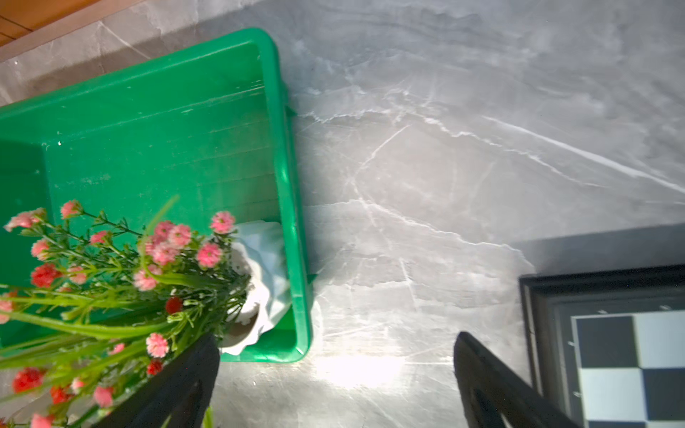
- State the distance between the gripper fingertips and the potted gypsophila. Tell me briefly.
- My estimate: 110 millimeters.
